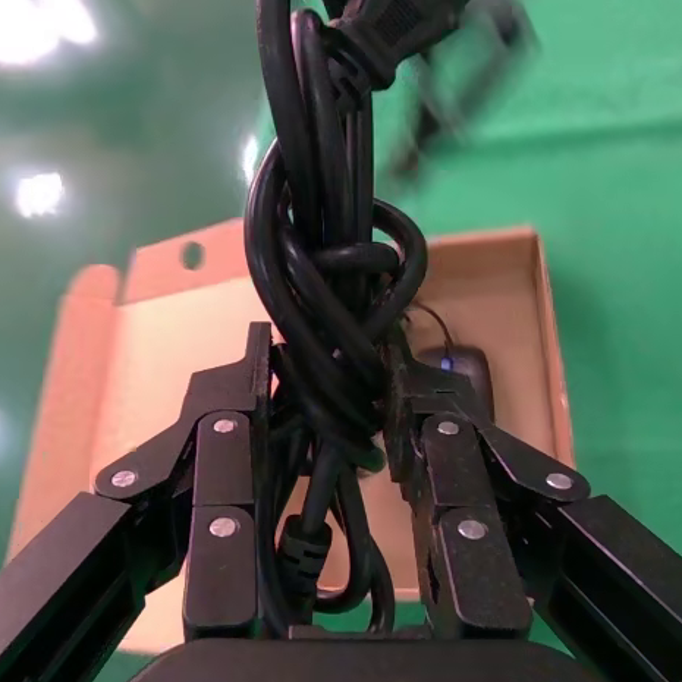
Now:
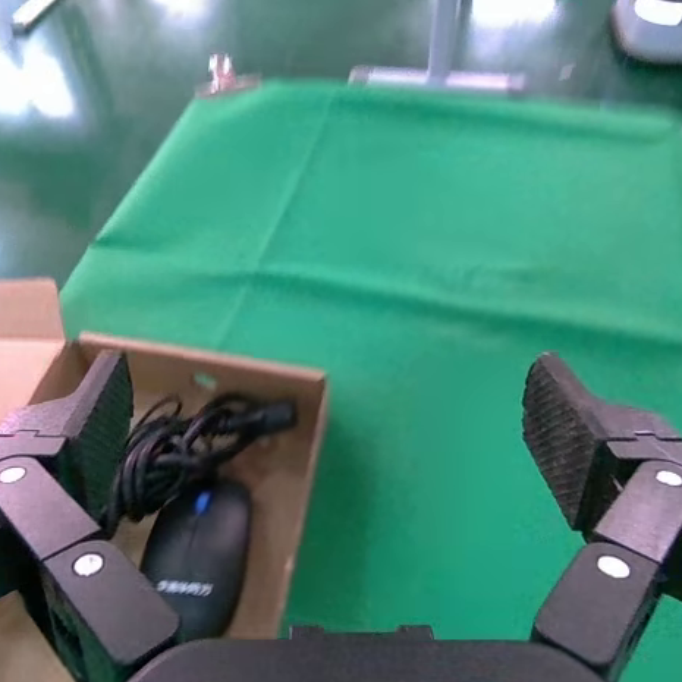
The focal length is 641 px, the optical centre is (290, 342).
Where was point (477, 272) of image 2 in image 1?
[643, 80]
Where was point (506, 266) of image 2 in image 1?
[673, 64]
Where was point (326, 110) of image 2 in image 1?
out of view
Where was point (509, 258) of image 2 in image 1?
[673, 55]
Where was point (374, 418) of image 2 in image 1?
[586, 255]
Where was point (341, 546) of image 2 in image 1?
[593, 375]
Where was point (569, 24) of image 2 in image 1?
out of view
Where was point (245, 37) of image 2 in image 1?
out of view
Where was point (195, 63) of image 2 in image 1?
out of view
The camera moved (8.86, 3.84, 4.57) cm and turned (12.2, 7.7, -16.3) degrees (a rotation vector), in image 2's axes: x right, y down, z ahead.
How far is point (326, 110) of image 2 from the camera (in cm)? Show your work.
Same point in image 1: out of view, so can't triangulate
Depth ≈ 66.3 cm
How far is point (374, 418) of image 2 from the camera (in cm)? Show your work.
Same point in image 1: (586, 255)
Lens distortion: small
Without the rotation = (586, 255) rotated by (-12.2, -7.7, 16.3) degrees = (482, 462)
Shift in x = 482 - 374 = 108 px
Pixels from centre = 482 - 290 = 192 px
Depth = (focal length * move right - pixels from centre * move ahead) / shift = (641 * 8.86 - 192 * 4.57) / 108 = (5679.26 - 877.44) / 108 = 4801.82 / 108 = 44.5 cm
